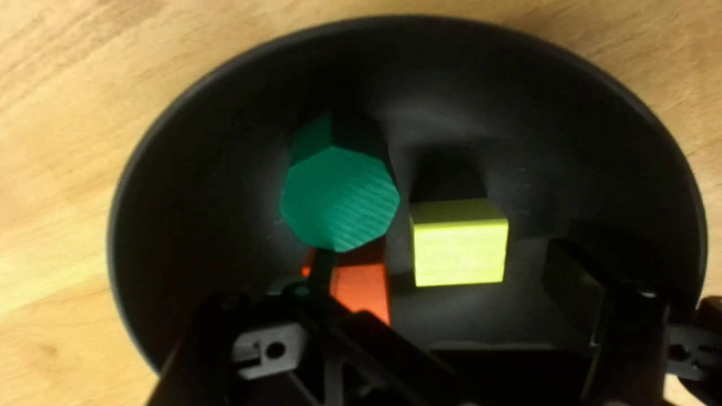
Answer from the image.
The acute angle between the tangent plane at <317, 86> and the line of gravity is 38°.
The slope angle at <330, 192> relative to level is 2°.
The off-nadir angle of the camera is 30°.
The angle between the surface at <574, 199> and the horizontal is 53°.
